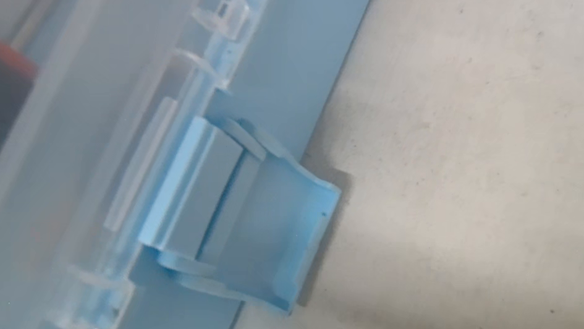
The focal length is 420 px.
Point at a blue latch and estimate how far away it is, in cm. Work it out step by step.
Location: (239, 218)
Edge pixels: (206, 292), (274, 140)
Size in the image = sqrt((274 - 206)^2 + (292 - 140)^2) = 167 px
Physical size ≈ 4.9 cm
Distance from the camera = focal length * physical size / size in the image = 420 * 4.9 / 167 = 12.3 cm
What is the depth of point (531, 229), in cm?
14.0
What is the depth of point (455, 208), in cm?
15.0
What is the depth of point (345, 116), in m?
0.17
